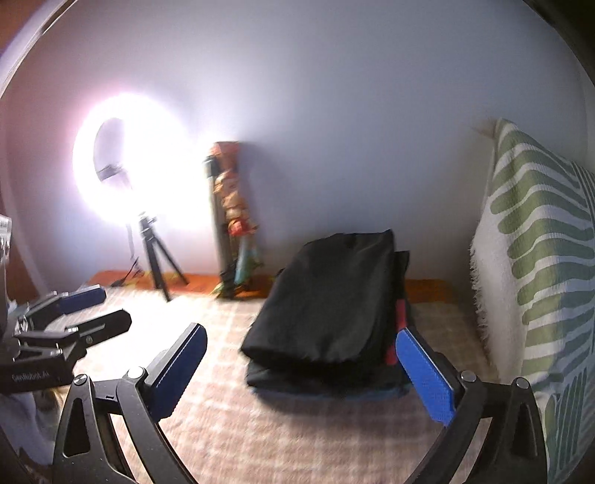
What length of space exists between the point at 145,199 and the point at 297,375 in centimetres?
49.3

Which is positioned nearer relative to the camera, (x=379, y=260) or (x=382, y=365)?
(x=382, y=365)

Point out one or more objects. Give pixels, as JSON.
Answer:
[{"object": "green-striped pillow", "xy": [539, 268]}]

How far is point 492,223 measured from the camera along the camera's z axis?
0.984 feet

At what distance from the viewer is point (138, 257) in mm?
582

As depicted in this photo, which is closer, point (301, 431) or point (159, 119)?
point (301, 431)

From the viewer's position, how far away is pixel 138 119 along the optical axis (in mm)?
349

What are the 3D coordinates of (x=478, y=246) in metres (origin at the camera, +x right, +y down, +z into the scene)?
(0.351, -0.018, 0.349)

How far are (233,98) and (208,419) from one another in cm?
53.3

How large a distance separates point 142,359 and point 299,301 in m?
0.34

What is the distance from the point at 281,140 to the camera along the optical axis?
385 millimetres

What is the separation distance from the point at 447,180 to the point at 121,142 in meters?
0.73

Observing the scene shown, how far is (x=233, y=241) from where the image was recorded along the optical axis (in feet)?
1.46

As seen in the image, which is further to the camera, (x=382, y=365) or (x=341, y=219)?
(x=341, y=219)

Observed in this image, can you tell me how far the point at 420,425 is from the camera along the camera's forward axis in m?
0.22

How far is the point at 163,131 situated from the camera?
36.9cm

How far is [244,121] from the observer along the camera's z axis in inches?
14.35

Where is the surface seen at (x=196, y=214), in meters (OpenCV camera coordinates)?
(-0.231, -0.093, 0.478)
